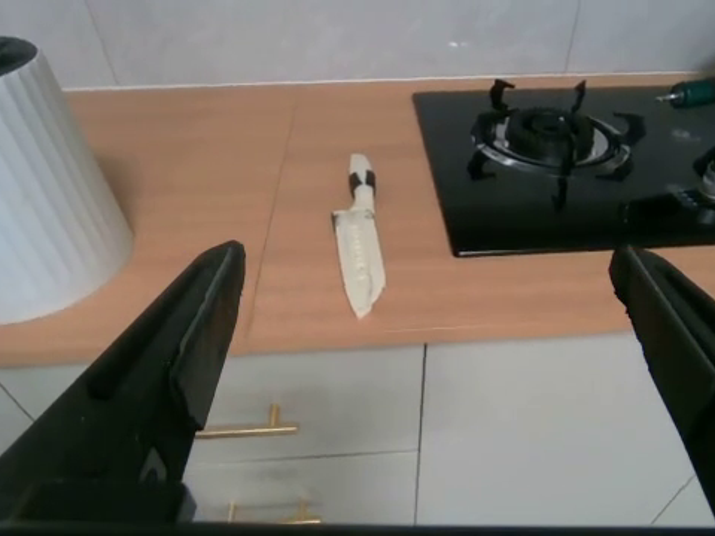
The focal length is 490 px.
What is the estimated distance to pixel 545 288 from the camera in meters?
0.437

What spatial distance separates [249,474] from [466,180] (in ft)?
1.452

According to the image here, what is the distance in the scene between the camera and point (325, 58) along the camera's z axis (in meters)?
0.809

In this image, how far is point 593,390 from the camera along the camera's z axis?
0.487m

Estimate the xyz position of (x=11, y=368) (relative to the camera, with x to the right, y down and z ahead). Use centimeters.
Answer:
(-28.2, 8.2, 41.7)

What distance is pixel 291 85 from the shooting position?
0.824 metres

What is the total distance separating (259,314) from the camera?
1.414ft

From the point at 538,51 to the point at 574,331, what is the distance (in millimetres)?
590

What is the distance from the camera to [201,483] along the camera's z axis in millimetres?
614

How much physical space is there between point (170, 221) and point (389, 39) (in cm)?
47.8

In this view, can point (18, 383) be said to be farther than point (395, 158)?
No

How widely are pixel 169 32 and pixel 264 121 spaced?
235mm

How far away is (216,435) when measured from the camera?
0.505 m

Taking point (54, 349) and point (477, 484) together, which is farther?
point (477, 484)

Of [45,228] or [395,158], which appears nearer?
[45,228]

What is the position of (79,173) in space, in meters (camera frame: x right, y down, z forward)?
(-0.235, -0.080, 0.429)

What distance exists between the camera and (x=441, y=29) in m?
0.777

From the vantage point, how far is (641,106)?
0.703 metres

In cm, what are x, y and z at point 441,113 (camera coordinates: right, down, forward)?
(12.4, -22.6, 70.4)

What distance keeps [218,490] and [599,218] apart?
571mm

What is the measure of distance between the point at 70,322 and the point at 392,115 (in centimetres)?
49.6
